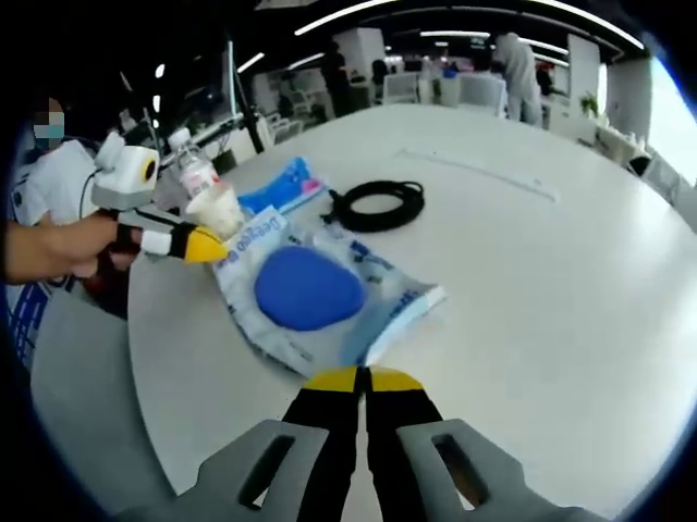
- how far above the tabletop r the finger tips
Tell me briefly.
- The drop is 27 mm.
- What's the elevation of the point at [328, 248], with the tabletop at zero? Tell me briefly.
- It's 16 mm up.
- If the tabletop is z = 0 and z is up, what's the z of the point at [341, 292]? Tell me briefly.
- It's 17 mm up.
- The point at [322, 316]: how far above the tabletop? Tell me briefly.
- Its height is 16 mm.
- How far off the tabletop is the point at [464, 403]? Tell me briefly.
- It's 0 mm up.
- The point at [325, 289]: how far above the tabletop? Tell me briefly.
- It's 17 mm up.
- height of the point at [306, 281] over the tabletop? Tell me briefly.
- Its height is 18 mm.
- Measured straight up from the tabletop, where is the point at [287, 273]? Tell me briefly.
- It's 19 mm up.
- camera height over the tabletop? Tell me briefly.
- The camera is at 159 mm.
